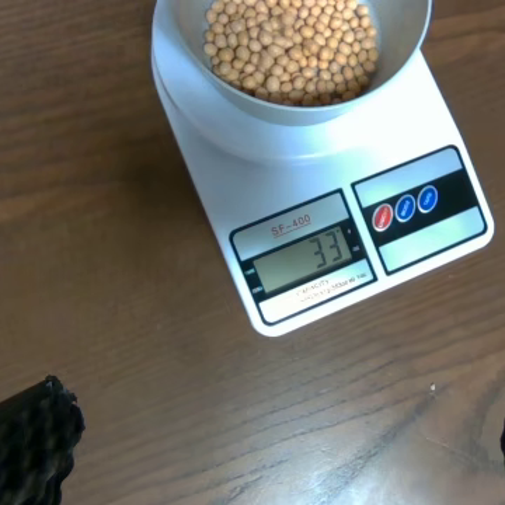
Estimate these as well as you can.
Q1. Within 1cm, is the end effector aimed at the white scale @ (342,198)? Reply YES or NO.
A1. NO.

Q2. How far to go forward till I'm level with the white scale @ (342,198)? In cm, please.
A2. 17.1cm.

